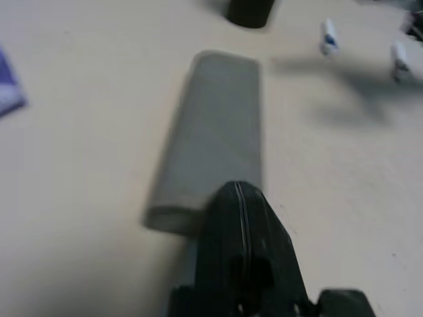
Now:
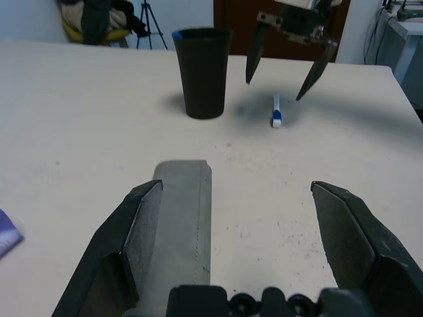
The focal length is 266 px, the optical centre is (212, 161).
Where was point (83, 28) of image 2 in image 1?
out of view
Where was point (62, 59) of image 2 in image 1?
out of view
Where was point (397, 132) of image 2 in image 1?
out of view
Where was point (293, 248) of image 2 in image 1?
[349, 178]
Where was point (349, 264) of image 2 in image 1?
on the gripper
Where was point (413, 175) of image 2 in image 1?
out of view
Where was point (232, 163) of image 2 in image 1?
[278, 79]
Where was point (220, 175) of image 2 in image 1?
[265, 87]
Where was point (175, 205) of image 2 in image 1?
[225, 100]
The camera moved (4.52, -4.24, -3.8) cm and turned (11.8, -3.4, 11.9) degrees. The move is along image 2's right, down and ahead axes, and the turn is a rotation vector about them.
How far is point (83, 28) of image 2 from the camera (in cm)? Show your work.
Match in image 1: out of view, so can't triangulate
Depth ≈ 133.7 cm
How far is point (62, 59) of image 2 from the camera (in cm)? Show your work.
Match in image 1: out of view, so can't triangulate
Depth ≈ 69.1 cm
